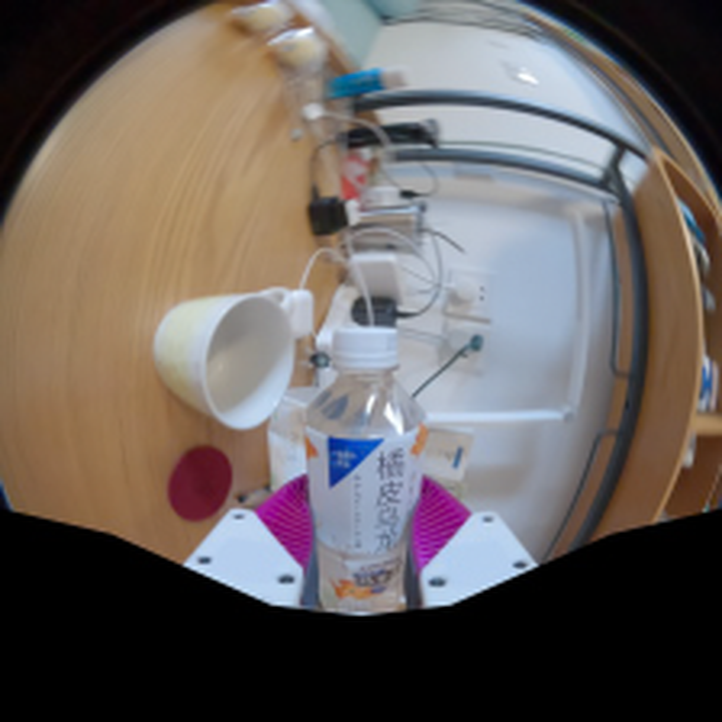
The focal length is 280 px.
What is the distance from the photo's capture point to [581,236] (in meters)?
0.27

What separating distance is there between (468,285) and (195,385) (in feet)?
1.43

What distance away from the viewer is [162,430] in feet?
0.60

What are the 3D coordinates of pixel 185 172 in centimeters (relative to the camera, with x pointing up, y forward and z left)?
(15.1, 15.2, 14.3)

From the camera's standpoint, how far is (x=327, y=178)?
0.34 metres

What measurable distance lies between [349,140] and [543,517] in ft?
2.52

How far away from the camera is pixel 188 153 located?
145 mm

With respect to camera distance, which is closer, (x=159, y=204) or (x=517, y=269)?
(x=159, y=204)

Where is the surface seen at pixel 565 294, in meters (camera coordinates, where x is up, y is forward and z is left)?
(0.115, 0.395, -0.362)

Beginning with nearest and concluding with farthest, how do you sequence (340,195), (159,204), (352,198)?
(159,204), (340,195), (352,198)

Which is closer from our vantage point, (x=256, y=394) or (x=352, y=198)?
(x=256, y=394)

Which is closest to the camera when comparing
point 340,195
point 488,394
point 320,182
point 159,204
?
point 159,204

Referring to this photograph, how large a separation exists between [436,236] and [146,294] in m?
0.47

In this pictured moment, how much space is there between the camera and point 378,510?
0.10 m

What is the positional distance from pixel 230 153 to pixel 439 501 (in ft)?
1.01

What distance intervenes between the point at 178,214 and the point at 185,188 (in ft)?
0.08

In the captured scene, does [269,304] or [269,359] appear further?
[269,359]

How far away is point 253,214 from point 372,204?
9.41 inches

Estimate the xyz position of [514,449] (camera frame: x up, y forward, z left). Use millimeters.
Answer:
(-162, 435, -272)

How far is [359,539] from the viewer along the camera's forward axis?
9.8 cm

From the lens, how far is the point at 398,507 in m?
0.10

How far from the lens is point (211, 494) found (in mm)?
234

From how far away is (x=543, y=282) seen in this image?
1.348 ft
